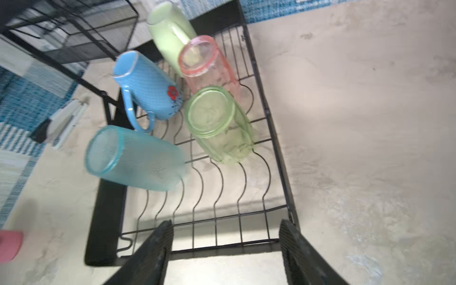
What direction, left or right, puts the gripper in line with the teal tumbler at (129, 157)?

left

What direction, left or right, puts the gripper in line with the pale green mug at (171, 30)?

left

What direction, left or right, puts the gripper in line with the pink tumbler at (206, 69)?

left

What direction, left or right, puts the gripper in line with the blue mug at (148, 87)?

left

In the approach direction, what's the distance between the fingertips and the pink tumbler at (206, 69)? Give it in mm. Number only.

181

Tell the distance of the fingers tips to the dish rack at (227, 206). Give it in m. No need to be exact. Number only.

0.16

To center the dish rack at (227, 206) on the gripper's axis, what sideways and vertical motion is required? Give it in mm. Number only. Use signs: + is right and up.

(1, -111)

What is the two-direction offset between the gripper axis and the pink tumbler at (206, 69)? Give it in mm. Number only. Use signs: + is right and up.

(-28, 71)

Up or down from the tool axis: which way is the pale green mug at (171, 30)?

up

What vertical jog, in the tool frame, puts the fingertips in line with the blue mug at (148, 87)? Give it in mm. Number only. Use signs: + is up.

43

